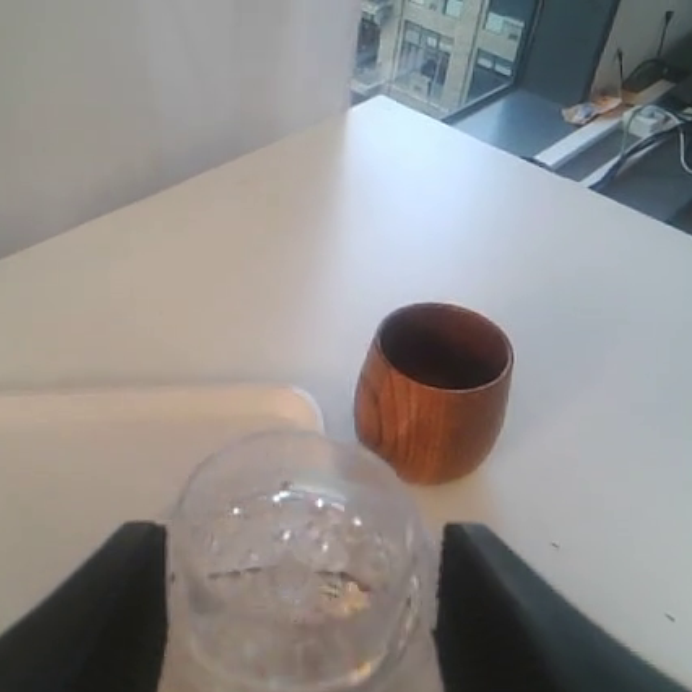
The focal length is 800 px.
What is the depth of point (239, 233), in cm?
58.8
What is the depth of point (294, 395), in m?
0.449
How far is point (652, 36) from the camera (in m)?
2.349
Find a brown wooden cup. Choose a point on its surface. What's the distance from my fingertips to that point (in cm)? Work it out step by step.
Where the fingertips would meet: at (301, 566), depth ≈ 12.0 cm
Brown wooden cup: at (431, 398), depth ≈ 36.5 cm
Ahead = object depth − fingertip depth = 36.5 − 12.0 = 24.5 cm
Right of the fingertips ≈ 6.3 cm
Down from the fingertips ≈ -1.1 cm
Total distance = √(ahead² + right² + down²) = √(24.5² + 6.3² + (-1.1)²) = 25.3 cm
